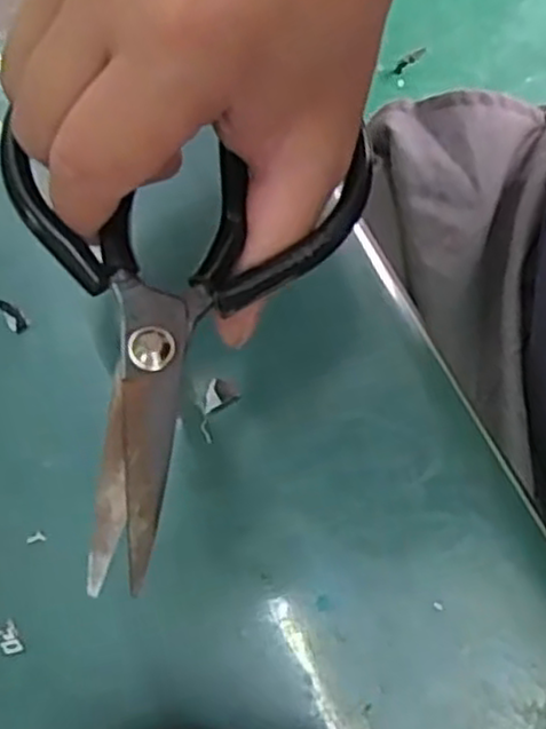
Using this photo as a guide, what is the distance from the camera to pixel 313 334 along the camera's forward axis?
0.328 m

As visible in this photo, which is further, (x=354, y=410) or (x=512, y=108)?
(x=512, y=108)

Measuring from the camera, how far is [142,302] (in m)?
0.236

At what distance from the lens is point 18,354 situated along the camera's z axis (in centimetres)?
32.9

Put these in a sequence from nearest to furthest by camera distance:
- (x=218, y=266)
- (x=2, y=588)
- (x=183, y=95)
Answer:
(x=183, y=95)
(x=218, y=266)
(x=2, y=588)

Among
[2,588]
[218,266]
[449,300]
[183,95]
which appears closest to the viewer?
[183,95]

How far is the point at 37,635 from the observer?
30.3 centimetres

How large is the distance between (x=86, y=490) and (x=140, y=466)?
0.104 m

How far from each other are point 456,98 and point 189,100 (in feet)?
0.802

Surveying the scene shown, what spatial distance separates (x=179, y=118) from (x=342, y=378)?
144mm

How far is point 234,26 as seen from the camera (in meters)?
0.203

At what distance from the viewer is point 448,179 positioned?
1.316ft

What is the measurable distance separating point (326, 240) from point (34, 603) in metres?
0.173

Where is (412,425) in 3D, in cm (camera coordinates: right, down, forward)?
(5.4, 2.4, 32.5)

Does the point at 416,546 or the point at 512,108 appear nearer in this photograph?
the point at 416,546

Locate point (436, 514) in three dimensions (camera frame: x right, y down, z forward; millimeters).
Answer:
(62, 57, 318)

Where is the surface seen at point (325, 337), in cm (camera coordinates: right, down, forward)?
(2.1, -1.1, 32.9)

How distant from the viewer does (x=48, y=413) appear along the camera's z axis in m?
0.323

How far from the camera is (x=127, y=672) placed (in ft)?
0.985

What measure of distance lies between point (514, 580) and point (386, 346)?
0.100 m

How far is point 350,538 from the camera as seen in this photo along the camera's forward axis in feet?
1.040

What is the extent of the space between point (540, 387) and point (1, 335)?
228mm
